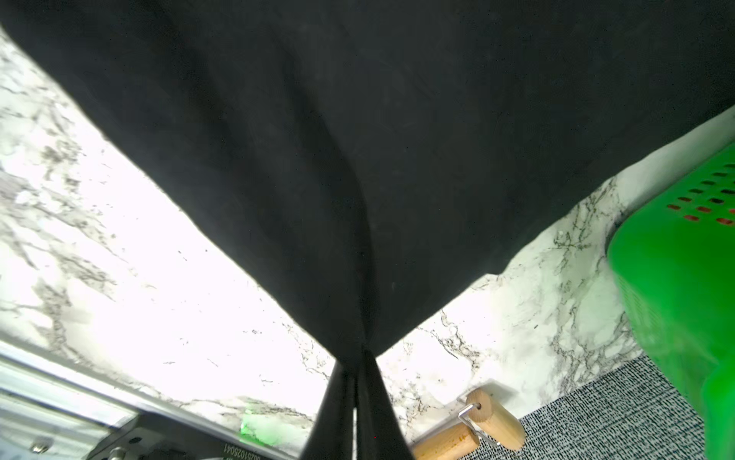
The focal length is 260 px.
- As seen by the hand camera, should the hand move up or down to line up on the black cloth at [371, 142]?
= up
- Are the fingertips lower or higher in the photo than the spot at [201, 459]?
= higher
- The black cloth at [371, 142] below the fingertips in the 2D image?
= no
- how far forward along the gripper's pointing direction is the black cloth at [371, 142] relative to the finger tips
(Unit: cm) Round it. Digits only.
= 6
